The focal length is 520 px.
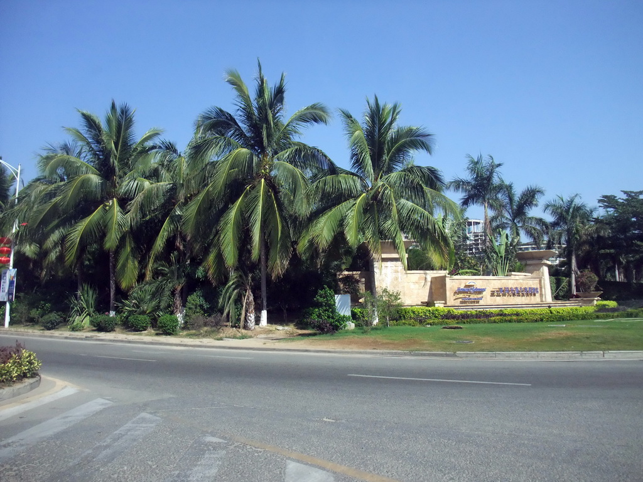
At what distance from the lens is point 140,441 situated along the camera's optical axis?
6520 millimetres

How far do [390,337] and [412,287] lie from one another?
9884 mm

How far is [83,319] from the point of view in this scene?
26641 millimetres

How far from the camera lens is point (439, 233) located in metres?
21.5

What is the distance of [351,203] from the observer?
69.7 feet

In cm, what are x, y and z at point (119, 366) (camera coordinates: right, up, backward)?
(-524, -325, -1342)

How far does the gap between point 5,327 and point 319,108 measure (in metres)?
21.1

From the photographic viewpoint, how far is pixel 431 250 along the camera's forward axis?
71.8 ft

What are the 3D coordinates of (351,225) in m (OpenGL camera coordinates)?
(1.19, 0.60, -20.20)

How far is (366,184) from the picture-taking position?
2242 cm

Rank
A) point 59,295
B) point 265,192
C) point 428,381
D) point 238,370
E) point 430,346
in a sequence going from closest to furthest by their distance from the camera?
point 428,381
point 238,370
point 430,346
point 265,192
point 59,295

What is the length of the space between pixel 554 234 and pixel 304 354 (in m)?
32.3

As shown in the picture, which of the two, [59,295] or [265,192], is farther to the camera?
[59,295]

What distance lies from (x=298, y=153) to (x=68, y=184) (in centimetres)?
1159

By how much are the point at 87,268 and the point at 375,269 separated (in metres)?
16.0

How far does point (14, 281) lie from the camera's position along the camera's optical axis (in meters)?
27.9

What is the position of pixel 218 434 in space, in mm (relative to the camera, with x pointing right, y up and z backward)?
(-1349, -2529, -6754)

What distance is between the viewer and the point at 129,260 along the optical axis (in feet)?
79.9

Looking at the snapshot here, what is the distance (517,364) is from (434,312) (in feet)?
37.7

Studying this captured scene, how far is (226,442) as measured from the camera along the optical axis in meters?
6.39

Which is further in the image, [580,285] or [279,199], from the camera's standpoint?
[580,285]

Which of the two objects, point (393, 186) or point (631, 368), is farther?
point (393, 186)

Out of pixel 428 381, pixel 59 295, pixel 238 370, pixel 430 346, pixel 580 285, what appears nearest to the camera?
pixel 428 381
